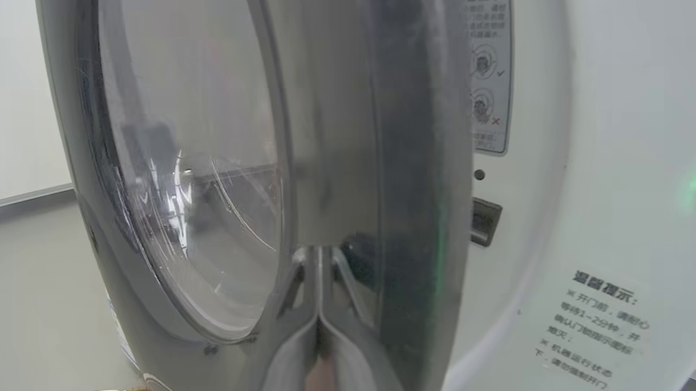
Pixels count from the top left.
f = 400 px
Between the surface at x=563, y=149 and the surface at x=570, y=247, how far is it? approx. 1.5 inches
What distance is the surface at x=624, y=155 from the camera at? approx. 5.9 inches
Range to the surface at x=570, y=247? approx. 6.5 inches
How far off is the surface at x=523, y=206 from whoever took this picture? approx. 6.9 inches
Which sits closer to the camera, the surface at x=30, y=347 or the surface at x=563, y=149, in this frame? the surface at x=563, y=149
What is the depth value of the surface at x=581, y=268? approx. 6.4 inches
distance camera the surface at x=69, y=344 approx. 25.4 inches
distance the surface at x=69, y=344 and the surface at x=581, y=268 approx. 32.2 inches
